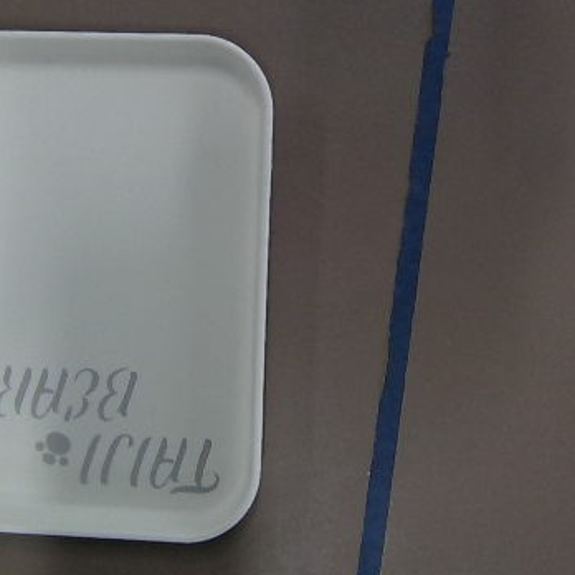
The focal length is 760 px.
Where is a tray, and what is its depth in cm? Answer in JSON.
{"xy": [15, 220], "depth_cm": 34.7}
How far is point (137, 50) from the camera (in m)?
0.341
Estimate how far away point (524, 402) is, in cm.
33.9
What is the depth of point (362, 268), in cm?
34.1
